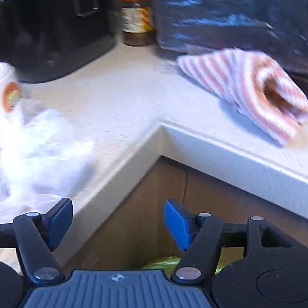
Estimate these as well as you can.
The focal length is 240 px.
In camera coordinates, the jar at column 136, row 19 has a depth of 43 cm.
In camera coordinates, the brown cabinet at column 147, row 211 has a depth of 34 cm.
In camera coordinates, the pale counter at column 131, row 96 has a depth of 33 cm.
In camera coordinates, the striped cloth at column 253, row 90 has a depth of 25 cm.
